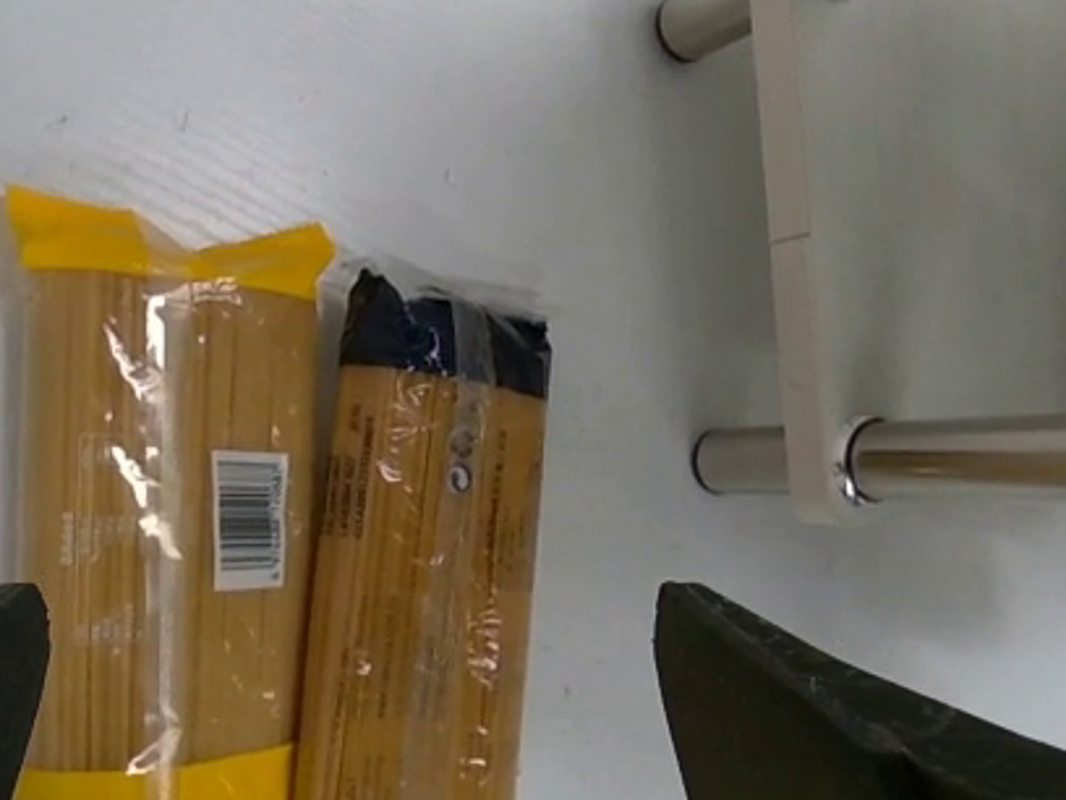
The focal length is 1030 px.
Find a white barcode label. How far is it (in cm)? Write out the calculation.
Location: (252, 479)
Edge pixels: (249, 453), (249, 589)
Span in pixels = 589 − 453 = 136 px
Real span ≈ 3.7 cm
Depth = focal length × real span / span in pixels = 1030 × 3.7 / 136 = 28.0 cm
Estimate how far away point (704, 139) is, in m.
0.380
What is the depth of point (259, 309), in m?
0.283
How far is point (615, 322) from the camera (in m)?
0.362
